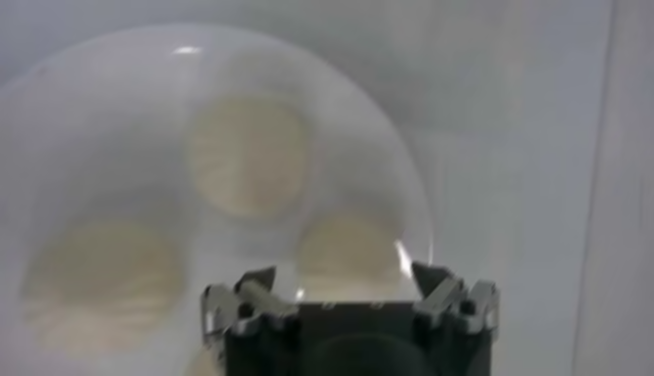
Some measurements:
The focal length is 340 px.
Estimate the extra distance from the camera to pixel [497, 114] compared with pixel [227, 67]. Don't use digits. four inches
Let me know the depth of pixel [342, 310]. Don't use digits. six inches
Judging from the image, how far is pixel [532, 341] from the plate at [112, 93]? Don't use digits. seventeen inches
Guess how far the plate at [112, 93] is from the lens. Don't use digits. eight inches
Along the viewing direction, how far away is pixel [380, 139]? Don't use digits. ten inches
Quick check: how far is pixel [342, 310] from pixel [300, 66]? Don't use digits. six inches
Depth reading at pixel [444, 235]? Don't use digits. twelve inches
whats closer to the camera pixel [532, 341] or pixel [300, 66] pixel [300, 66]
